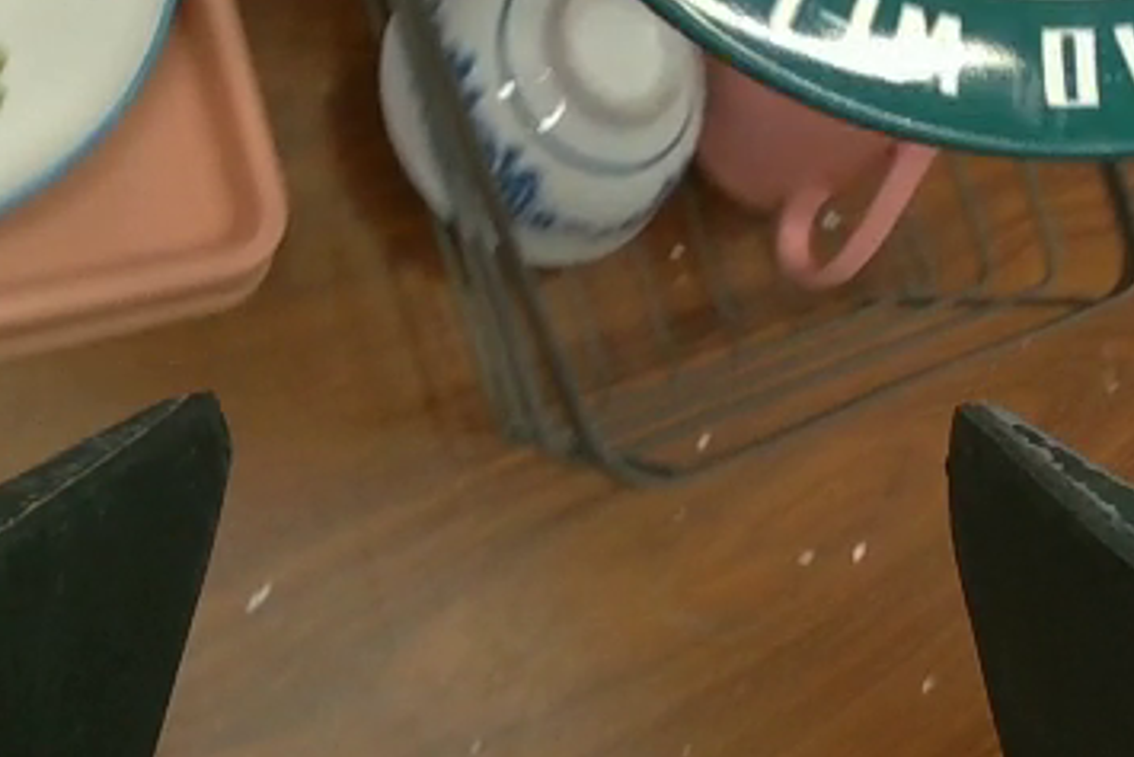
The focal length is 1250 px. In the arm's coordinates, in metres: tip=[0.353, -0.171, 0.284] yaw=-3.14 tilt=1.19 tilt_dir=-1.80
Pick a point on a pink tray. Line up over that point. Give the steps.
Pink tray: pixel (164, 231)
Spot straight below the gripper: (162, 514)
Error right in the image ≈ -0.012 m
Error up in the image ≈ 0.081 m
Image right, in the arm's axes = (cos(yaw), sin(yaw)) = (cos(-3.14), sin(-3.14)) = (-1.000, -0.002)
Image up, in the arm's axes = (-sin(yaw), cos(yaw)) = (0.002, -1.000)
Move = error right · image right + error up · image up = -0.012 · (-1.000, -0.002) + 0.081 · (0.002, -1.000) = (0.012, -0.081) m
Target = tip + move = (0.353, -0.171) + (0.012, -0.081) = (0.365, -0.252) m
Length of the move = √(0.012² + (-0.081)²) = 0.082 m
Lined up before moving (within 0.02 m)? 0.082 ≥ 0.02, so no
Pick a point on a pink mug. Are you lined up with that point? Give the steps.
Pink mug: pixel (781, 158)
Spot straight below the gripper: (162, 514)
Error right in the image ≈ 0.189 m
Error up in the image ≈ 0.129 m
Image right, in the arm's axes = (cos(yaw), sin(yaw)) = (cos(-3.14), sin(-3.14)) = (-1.000, -0.002)
Image up, in the arm's axes = (-sin(yaw), cos(yaw)) = (0.002, -1.000)
Move = error right · image right + error up · image up = 0.189 · (-1.000, -0.002) + 0.129 · (0.002, -1.000) = (-0.189, -0.129) m
Target = tip + move = (0.353, -0.171) + (-0.189, -0.129) = (0.164, -0.300) m
Length of the move = √((-0.189)² + (-0.129)²) = 0.229 m
Lined up (within 0.02 m)? 0.229 ≥ 0.02, so no
